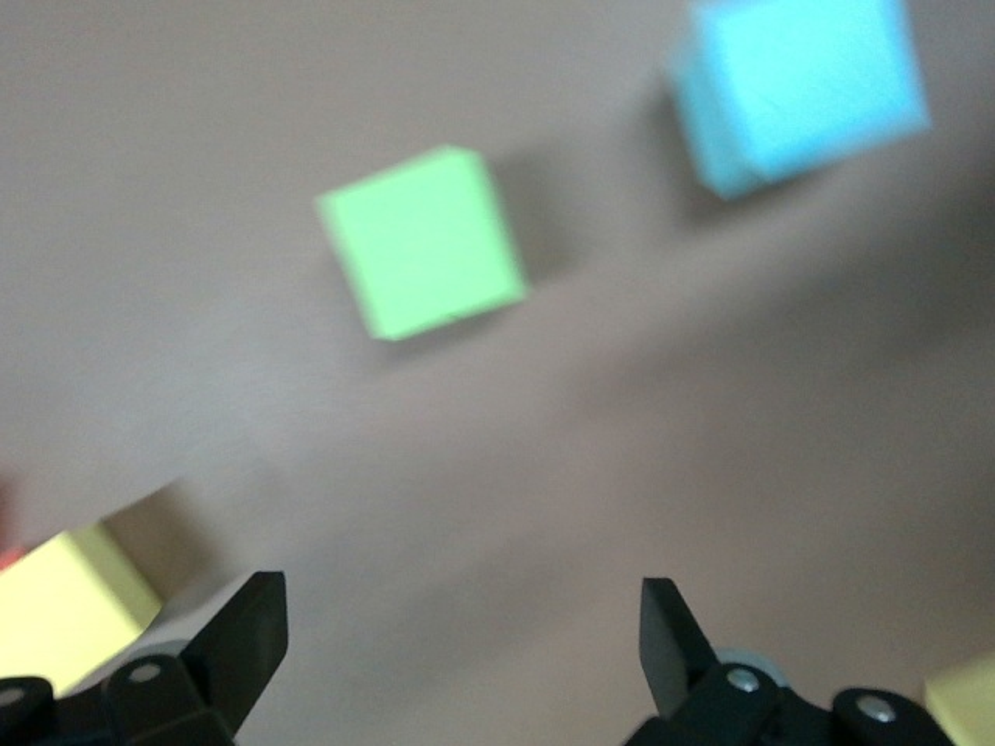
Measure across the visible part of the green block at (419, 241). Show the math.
Actual size ≈ 6.3 cm
Edge pixels: (395, 167), (447, 322)
Apparent size = sqrt((447 - 395)^2 + (322 - 167)^2) = 163 px
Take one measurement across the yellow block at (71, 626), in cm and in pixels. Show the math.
Actual size ≈ 6.4 cm
Edge pixels: (22, 558), (100, 666)
Apparent size = sqrt((100 - 22)^2 + (666 - 558)^2) = 133 px
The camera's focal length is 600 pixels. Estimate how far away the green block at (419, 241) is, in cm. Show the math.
Depth = focal length * actual size / apparent size = 600 * 6.3 / 163 = 23.2 cm
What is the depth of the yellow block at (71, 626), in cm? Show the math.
Depth = focal length * actual size / apparent size = 600 * 6.4 / 133 = 28.9 cm
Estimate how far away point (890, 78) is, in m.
0.202
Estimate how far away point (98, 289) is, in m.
0.319
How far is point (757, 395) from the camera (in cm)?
29.2
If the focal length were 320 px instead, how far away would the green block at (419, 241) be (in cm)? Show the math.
Depth = focal length * actual size / apparent size = 320 * 6.3 / 163 = 12.4 cm
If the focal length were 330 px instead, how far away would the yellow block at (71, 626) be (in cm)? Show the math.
Depth = focal length * actual size / apparent size = 330 * 6.4 / 133 = 15.9 cm
